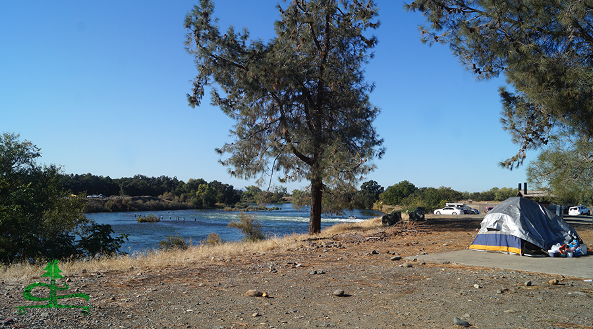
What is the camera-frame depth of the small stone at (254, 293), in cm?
543.4
